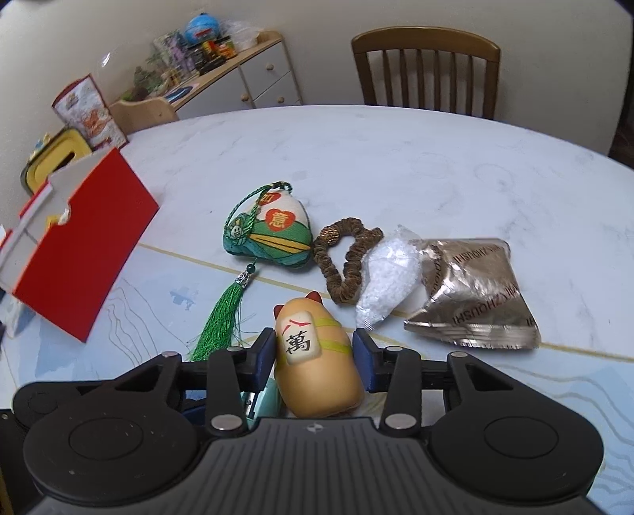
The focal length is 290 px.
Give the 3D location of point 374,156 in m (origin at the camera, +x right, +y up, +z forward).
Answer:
(0.067, 0.118, 0.306)

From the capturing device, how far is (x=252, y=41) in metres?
0.81

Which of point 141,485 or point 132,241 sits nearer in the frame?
point 141,485

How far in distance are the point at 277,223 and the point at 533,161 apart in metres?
0.29

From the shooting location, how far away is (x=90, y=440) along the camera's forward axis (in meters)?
0.04

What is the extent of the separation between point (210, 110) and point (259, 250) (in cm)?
64.1

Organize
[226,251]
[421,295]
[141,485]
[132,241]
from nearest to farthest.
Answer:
[141,485], [421,295], [226,251], [132,241]

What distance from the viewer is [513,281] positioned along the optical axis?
0.15 m

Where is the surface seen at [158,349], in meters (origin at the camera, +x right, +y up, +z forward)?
(-0.135, -0.074, 0.225)

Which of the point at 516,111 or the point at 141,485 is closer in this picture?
the point at 141,485

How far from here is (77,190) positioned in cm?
23.3

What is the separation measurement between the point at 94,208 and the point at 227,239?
17.4 centimetres

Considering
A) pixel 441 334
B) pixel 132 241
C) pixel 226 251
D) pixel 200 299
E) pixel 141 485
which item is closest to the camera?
pixel 141 485

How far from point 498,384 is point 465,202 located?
0.21m

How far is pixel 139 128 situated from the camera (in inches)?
25.05

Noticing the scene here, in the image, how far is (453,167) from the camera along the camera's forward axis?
0.886 feet

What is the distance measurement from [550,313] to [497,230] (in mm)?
85

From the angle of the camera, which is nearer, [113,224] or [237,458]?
[237,458]

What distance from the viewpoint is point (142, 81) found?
0.66 meters

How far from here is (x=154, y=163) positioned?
0.45m

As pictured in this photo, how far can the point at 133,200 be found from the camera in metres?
0.31

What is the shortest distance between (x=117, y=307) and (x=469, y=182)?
385mm

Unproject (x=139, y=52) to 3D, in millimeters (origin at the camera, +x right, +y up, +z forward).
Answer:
(-547, 663, 629)
